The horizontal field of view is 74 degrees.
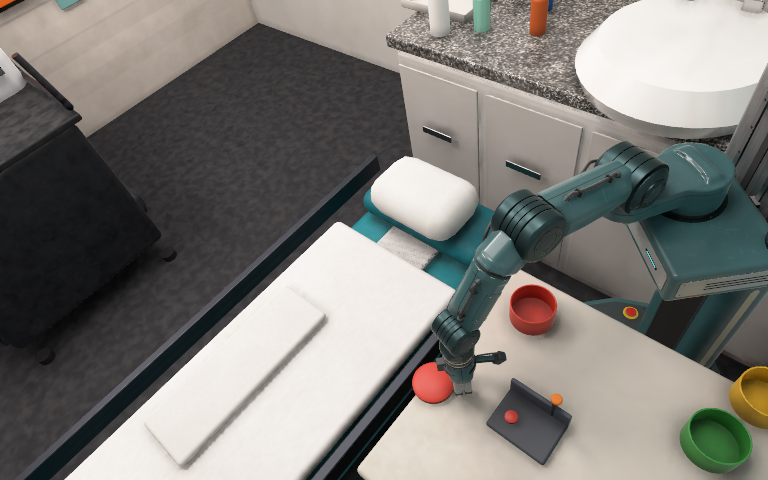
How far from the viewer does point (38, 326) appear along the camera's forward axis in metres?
2.193

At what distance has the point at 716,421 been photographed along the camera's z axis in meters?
0.971

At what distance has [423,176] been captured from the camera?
5.584 ft

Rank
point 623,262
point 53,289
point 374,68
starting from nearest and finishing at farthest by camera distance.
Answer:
point 623,262
point 53,289
point 374,68

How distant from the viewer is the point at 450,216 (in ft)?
5.272

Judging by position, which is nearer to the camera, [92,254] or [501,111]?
[501,111]

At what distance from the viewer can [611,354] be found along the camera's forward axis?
108.9 cm

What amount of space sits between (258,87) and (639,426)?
3051mm

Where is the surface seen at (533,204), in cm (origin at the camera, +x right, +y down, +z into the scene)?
(22.5, -5.3, 77.4)

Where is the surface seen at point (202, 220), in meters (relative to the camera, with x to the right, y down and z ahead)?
(-0.951, -0.102, 2.692)

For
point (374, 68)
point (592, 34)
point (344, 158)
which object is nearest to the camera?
point (592, 34)

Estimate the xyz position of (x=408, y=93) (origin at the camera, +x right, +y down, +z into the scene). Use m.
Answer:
(0.095, -0.568, 1.993)

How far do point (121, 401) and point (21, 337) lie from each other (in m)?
0.914

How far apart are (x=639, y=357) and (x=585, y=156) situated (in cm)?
76.0

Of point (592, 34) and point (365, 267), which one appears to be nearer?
point (592, 34)

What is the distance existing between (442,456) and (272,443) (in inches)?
23.21

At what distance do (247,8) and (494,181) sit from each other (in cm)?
274.4

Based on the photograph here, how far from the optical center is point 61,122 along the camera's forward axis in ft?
6.264

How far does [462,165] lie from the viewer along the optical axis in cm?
207.7

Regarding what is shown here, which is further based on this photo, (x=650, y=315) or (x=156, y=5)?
(x=156, y=5)

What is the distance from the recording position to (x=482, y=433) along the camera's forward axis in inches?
40.63

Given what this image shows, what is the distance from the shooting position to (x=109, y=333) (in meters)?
2.335

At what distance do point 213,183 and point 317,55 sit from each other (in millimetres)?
1248
